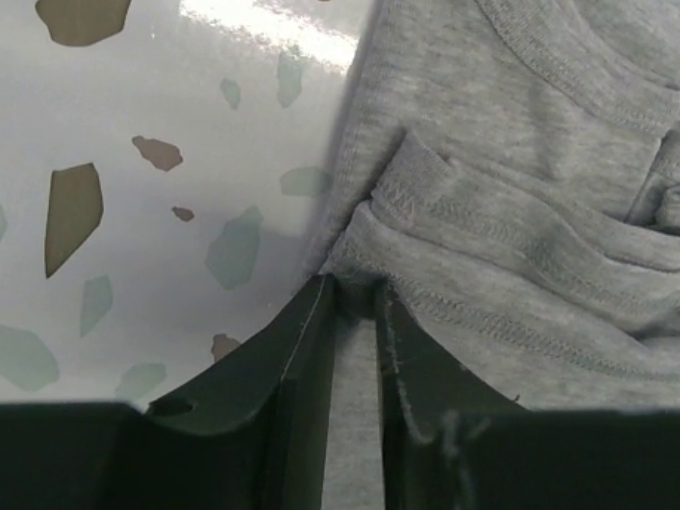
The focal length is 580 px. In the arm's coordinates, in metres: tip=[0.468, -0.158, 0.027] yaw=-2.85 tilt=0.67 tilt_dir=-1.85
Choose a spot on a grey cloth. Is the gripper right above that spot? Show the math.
Grey cloth: pixel (599, 129)
Spot straight below the gripper: (351, 287)
Offset right in the picture ≈ 0.078 m
Offset up in the picture ≈ 0.037 m
Picture right, in the arm's axes = (cos(yaw), sin(yaw)) = (cos(-2.85), sin(-2.85)) = (-0.958, -0.287)
Picture up, in the arm's axes = (-sin(yaw), cos(yaw)) = (0.287, -0.958)
Move = offset right × picture right + offset up × picture up = 0.078 × (-0.958, -0.287) + 0.037 × (0.287, -0.958) = (-0.064, -0.058) m
Goal = tip + move = (0.468, -0.158) + (-0.064, -0.058) = (0.404, -0.216) m
Distance to move = √((-0.064)² + (-0.058)²) = 0.086 m
Lined up (within 0.02 m)? 0.086 ≥ 0.02, so no
